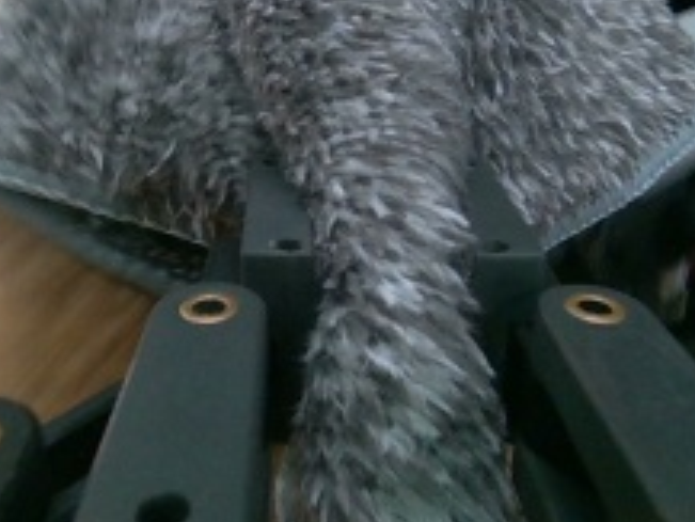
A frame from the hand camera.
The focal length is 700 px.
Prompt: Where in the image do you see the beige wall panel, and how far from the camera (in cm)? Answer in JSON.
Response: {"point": null, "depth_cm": null}

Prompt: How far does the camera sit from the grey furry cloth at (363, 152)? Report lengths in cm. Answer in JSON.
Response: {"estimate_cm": 9.1}

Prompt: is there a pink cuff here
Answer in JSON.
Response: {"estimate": false}

